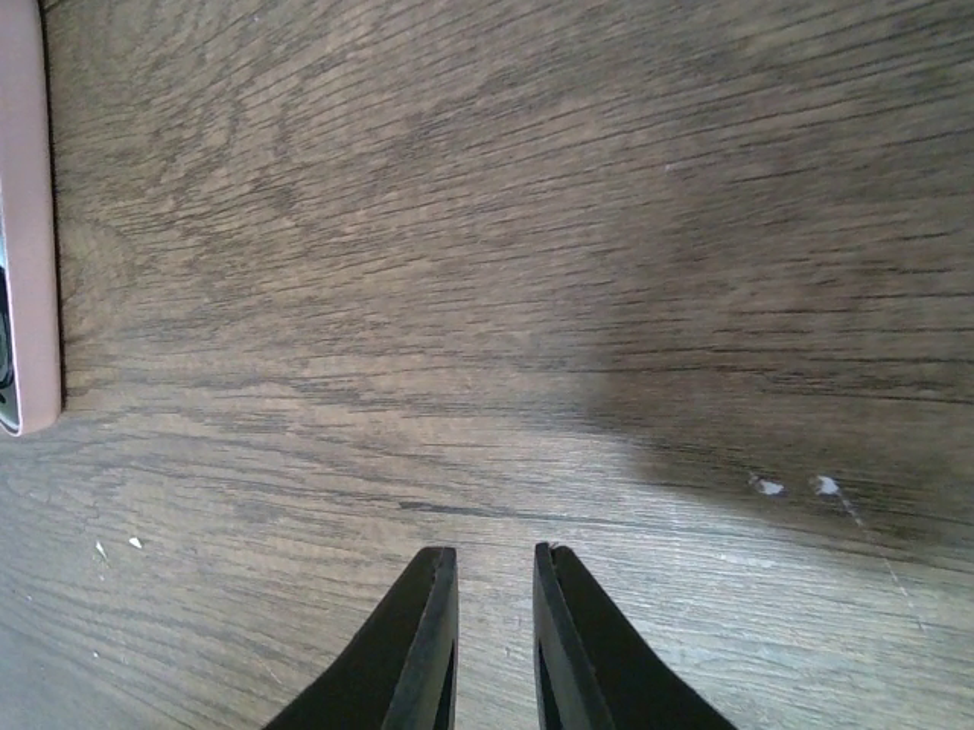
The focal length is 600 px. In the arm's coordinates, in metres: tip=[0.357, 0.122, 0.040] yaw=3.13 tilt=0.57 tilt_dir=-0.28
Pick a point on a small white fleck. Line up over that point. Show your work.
Small white fleck: at (824, 485)
Where the gripper would land: (565, 507)
Gap right in the picture ≈ 0.043 m
Gap up in the picture ≈ 0.016 m
Picture right, in the arm's axes = (cos(yaw), sin(yaw)) = (cos(3.13), sin(3.13)) = (-1.000, 0.012)
Picture up, in the arm's axes = (-sin(yaw), cos(yaw)) = (-0.012, -1.000)
Move = gap right × picture right + gap up × picture up = 0.043 × (-1.000, 0.012) + 0.016 × (-0.012, -1.000) = (-0.043, -0.015) m
Target = tip + move = (0.357, 0.122) + (-0.043, -0.015) = (0.314, 0.107) m
Distance to move = √((-0.043)² + (-0.015)²) = 0.046 m
Already lined up (within 0.02 m)? 0.046 ≥ 0.02, so no
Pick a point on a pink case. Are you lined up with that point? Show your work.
Pink case: at (32, 409)
Where the gripper would land: (565, 507)
Gap right in the picture ≈ -0.200 m
Gap up in the picture ≈ -0.015 m (measured parallel to the ground, though from here the point appears above the landing spot)
Picture right, in the arm's axes = (cos(yaw), sin(yaw)) = (cos(3.13), sin(3.13)) = (-1.000, 0.012)
Picture up, in the arm's axes = (-sin(yaw), cos(yaw)) = (-0.012, -1.000)
Move = gap right × picture right + gap up × picture up = -0.200 × (-1.000, 0.012) + (-0.015) × (-0.012, -1.000) = (0.200, 0.013) m
Target = tip + move = (0.357, 0.122) + (0.200, 0.013) = (0.557, 0.135) m
Distance to move = √(0.200² + 0.013²) = 0.200 m
Lined up (within 0.02 m)? 0.200 ≥ 0.02, so no
